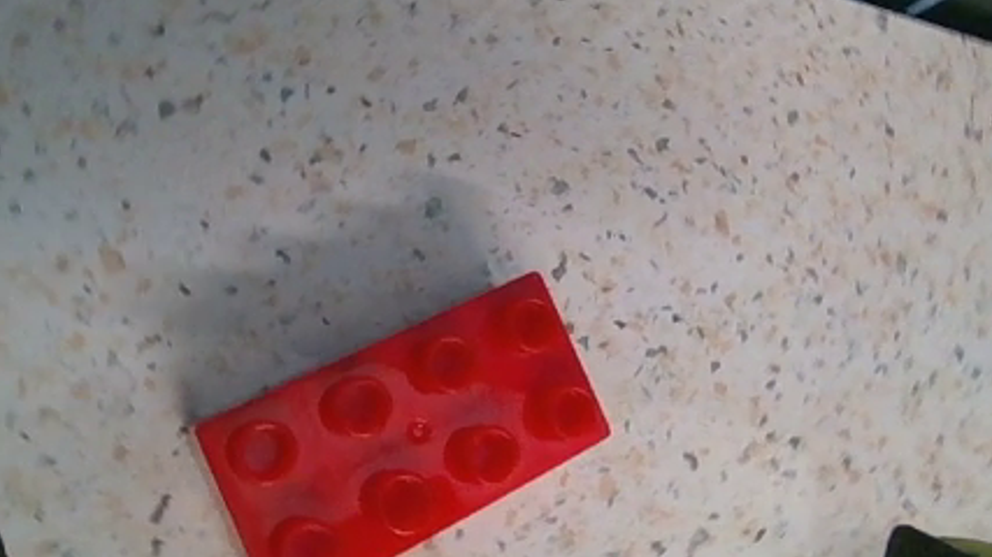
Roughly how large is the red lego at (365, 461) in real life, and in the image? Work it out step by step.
Real span: about 6.2 cm
Endpoints: (235, 523), (578, 363)
Span in the image = sqrt((578 - 235)^2 + (523 - 363)^2) = 378 px
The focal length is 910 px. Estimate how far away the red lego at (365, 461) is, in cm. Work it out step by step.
Distance = focal length * real span / span in the image = 910 * 6.2 / 378 = 14.9 cm
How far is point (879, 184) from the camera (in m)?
0.212
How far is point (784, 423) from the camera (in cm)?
19.1
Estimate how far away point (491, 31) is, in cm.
18.6
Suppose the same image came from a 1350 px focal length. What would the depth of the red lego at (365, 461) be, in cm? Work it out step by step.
Distance = focal length * real span / span in the image = 1350 * 6.2 / 378 = 22.1 cm
